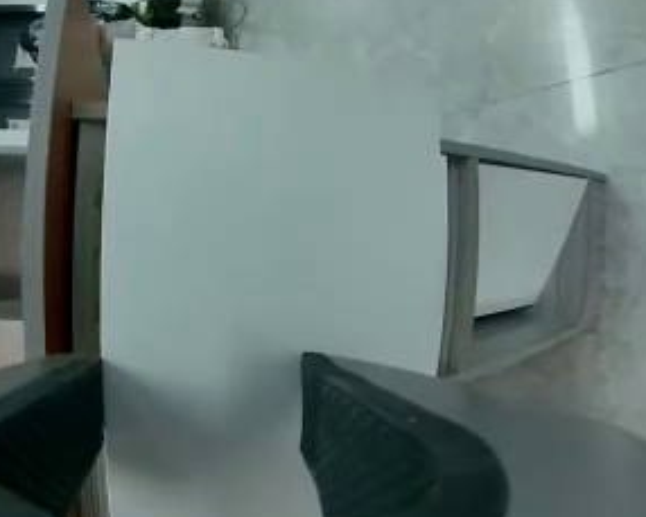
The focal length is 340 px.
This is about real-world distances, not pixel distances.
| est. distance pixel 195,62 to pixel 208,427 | 4.4 in |
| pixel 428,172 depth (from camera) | 4.6 in |
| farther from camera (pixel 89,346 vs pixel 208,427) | Pixel 89,346 |
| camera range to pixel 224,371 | 3.9 in |
